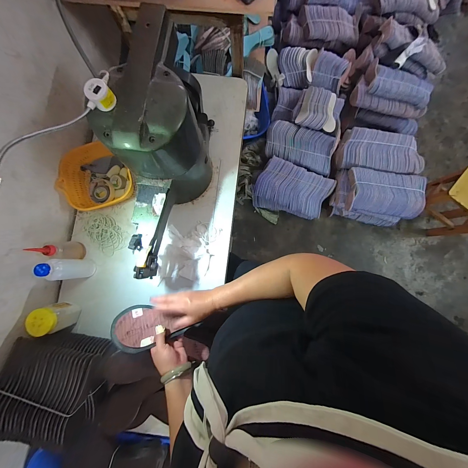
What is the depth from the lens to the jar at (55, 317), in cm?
60.4
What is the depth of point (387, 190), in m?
1.096
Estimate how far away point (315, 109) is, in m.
1.186
